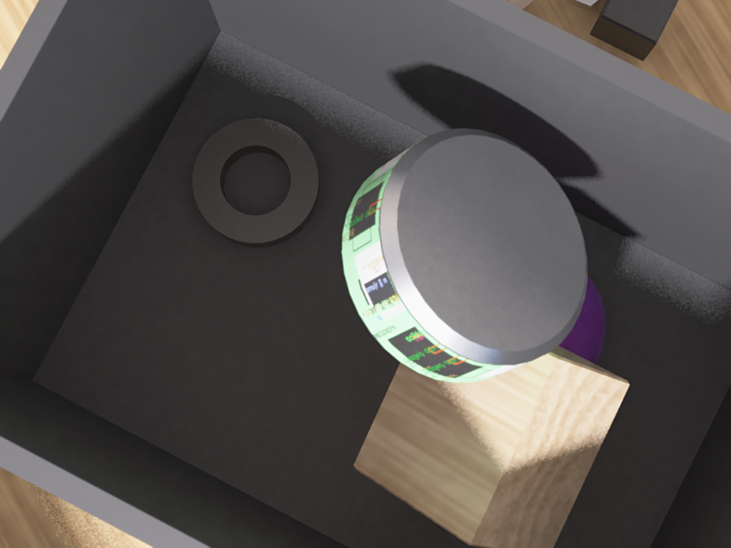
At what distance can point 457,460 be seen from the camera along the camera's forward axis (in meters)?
0.53

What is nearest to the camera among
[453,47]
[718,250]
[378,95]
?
[453,47]

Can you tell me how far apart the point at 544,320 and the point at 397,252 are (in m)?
0.06

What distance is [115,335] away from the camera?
0.66m

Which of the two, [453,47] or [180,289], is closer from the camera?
[453,47]

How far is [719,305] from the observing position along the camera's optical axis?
657mm

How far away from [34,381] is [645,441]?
280 millimetres

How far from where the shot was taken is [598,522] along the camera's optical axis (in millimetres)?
648

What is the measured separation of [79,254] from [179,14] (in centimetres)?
11.5

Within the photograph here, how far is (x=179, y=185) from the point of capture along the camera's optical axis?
664mm

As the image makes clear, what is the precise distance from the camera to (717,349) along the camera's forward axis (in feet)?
2.15

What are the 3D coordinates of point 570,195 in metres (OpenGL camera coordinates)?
(0.091, 0.035, -0.633)

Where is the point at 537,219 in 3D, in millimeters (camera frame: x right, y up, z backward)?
(60, 19, -499)

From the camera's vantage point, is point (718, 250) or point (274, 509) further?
point (274, 509)

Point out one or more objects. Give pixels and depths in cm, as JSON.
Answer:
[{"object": "block", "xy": [494, 447], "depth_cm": 51.9}, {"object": "can", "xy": [465, 257], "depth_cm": 47.9}]

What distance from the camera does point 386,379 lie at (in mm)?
655

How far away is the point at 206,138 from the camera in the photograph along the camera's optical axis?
666mm

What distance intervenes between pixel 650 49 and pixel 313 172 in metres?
0.16
